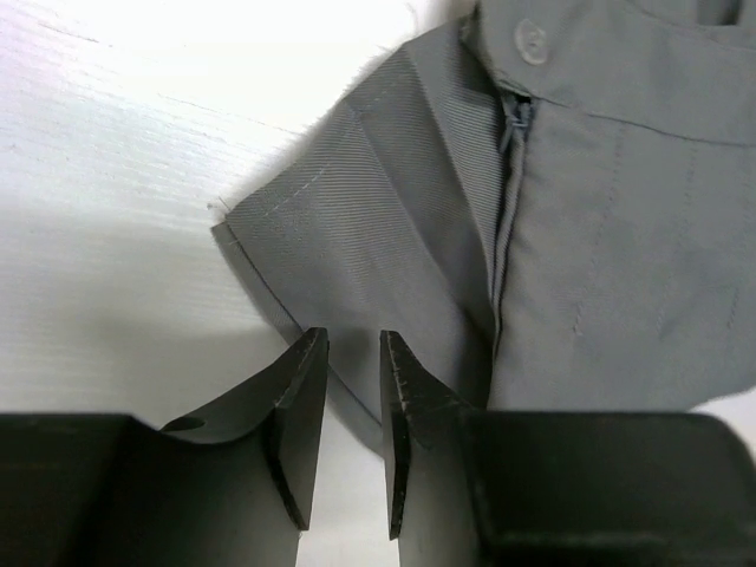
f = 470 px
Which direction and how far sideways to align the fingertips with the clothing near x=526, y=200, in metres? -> 0.060 m to the right, more or less.
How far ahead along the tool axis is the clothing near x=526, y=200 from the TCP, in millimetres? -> Roughly 44 mm ahead of the tips.
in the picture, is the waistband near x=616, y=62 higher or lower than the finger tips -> In the picture, the waistband near x=616, y=62 appears higher than the finger tips.
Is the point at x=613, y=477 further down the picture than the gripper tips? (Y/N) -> Y.
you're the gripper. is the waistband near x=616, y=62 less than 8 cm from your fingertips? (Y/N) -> N
